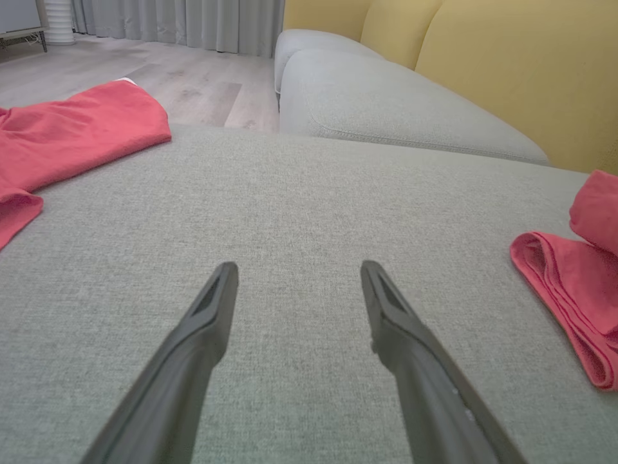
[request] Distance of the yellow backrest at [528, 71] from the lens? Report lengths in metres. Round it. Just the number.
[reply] 0.85
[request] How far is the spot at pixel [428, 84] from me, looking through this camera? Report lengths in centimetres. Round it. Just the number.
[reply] 106
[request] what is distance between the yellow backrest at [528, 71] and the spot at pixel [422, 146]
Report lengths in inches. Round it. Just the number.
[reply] 19
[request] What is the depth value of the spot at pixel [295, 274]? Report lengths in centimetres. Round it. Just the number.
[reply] 19
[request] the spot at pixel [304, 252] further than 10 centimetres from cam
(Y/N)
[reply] Y.
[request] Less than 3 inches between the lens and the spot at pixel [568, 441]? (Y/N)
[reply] N.
